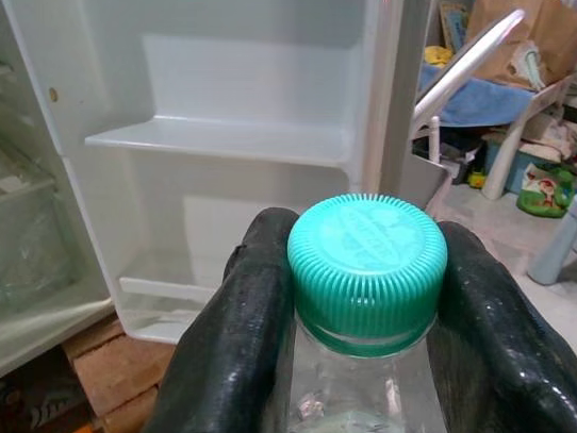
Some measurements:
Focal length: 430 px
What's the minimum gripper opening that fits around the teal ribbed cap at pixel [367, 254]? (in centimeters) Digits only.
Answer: 2.7
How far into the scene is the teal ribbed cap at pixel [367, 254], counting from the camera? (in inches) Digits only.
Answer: 3.0
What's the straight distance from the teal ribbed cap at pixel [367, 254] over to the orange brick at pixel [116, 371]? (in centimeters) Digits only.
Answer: 81.0
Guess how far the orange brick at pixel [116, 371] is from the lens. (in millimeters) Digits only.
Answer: 745
